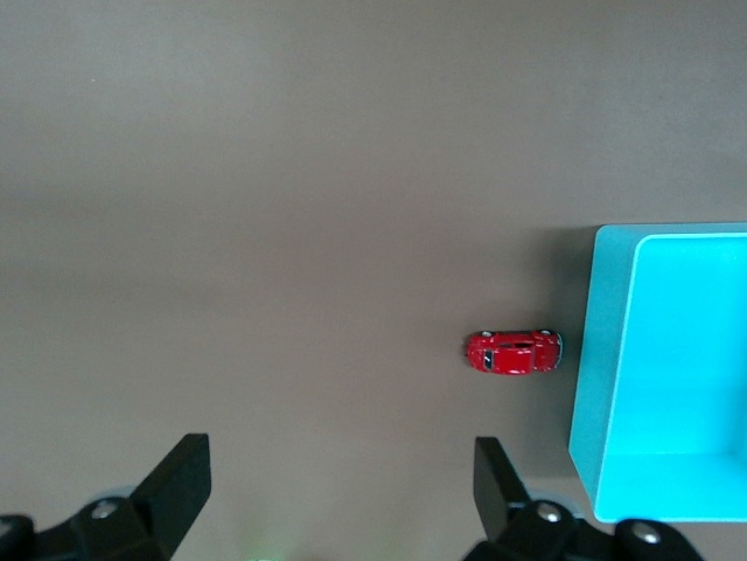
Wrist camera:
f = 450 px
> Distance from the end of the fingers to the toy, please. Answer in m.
0.382
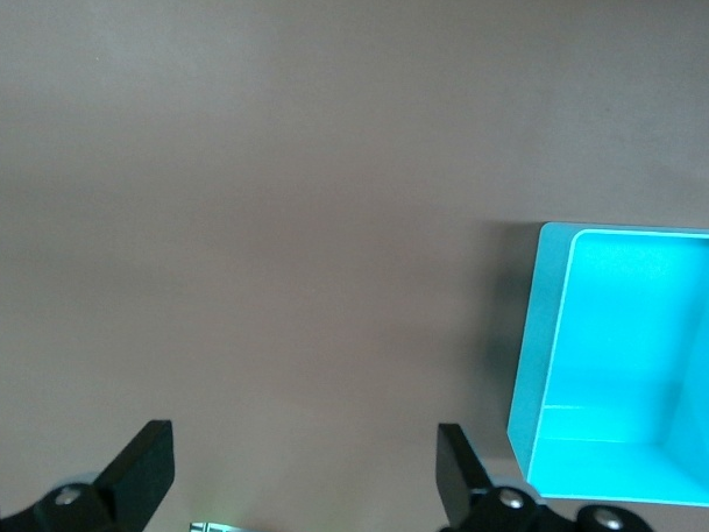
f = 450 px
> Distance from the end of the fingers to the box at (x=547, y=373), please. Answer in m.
0.405
